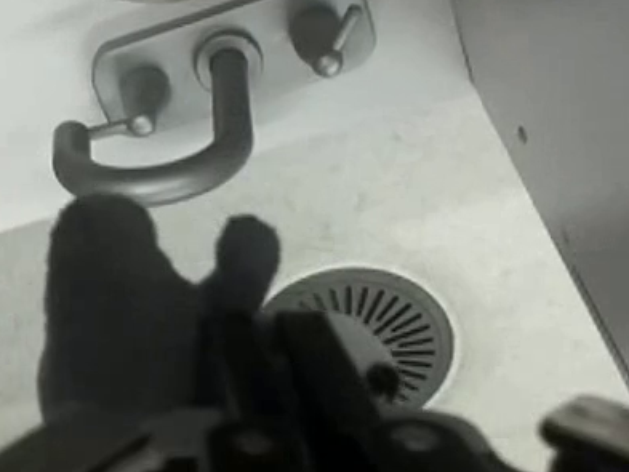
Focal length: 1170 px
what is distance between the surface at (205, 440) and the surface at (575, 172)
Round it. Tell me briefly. Estimated: 32cm.
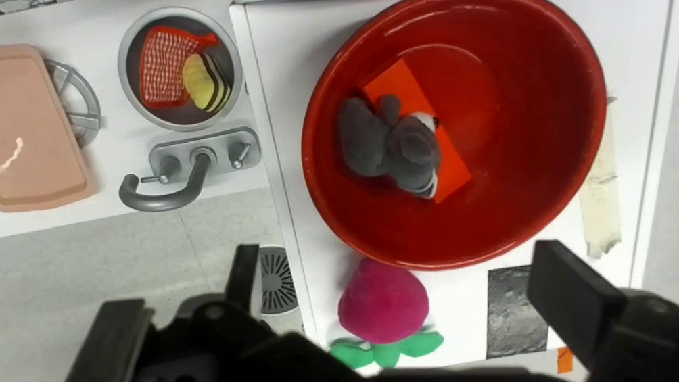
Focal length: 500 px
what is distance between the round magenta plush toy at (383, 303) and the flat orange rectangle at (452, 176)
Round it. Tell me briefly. Estimated: 9cm.
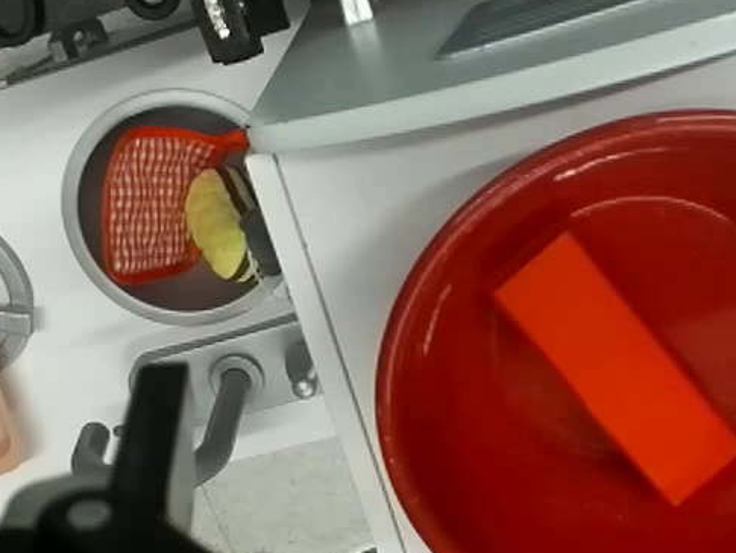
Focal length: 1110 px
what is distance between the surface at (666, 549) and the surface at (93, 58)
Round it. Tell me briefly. Estimated: 51cm.
